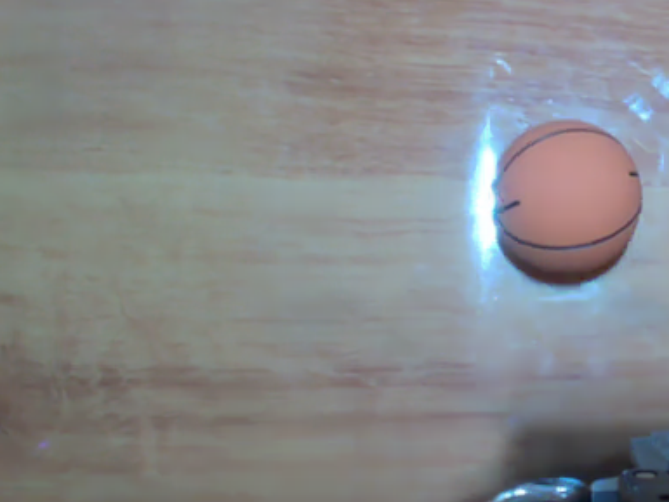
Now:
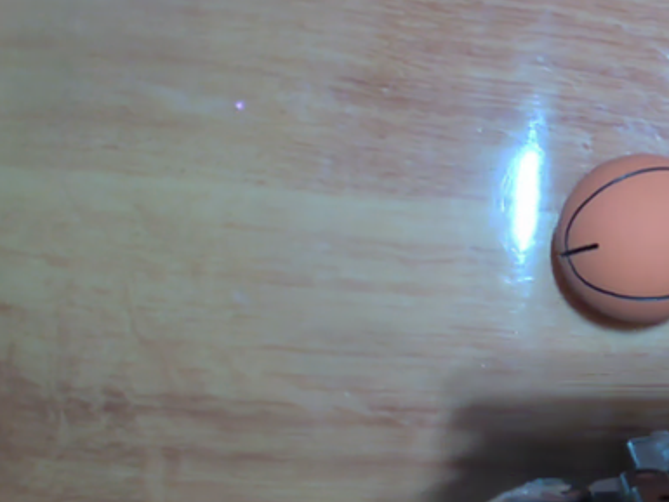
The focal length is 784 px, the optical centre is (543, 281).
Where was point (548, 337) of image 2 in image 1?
[495, 296]
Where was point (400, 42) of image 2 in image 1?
[345, 38]
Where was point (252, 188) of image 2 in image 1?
[221, 177]
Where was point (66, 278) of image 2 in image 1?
[61, 269]
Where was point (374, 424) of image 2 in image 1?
[342, 384]
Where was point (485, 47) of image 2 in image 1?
[422, 37]
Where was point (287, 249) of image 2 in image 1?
[255, 230]
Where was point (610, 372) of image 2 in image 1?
[554, 325]
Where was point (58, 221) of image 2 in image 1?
[51, 218]
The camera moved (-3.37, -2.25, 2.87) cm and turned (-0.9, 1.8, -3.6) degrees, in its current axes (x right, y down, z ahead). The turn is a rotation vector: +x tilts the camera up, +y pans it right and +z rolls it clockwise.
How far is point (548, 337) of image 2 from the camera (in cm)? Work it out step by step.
Same point in image 1: (495, 296)
Lens distortion: small
With the camera's turn undone = (495, 296) rotated by (0.9, -1.8, 3.6) degrees = (470, 280)
Shift in x = 470 − 548 = -78 px
Pixels from centre = 470 − 543 = -73 px
Depth = (focal length × move right − pixels from centre × move ahead) / shift = (784 × (-3.37) − (-73) × 2.87) / (-78) = (-2642.08 − (-209.51)) / (-78) = -2432.57 / (-78) = 31.2 cm
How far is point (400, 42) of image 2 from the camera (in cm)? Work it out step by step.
Same point in image 1: (345, 38)
Lens distortion: small
With the camera's turn undone = (345, 38) rotated by (0.9, -1.8, 3.6) degrees = (334, 9)
Shift in x = 334 − 400 = -66 px
Pixels from centre = 334 − 543 = -209 px
Depth = (focal length × move right − pixels from centre × move ahead) / shift = (784 × (-3.37) − (-209) × 2.87) / (-66) = (-2642.08 − (-599.83)) / (-66) = -2042.25 / (-66) = 30.9 cm
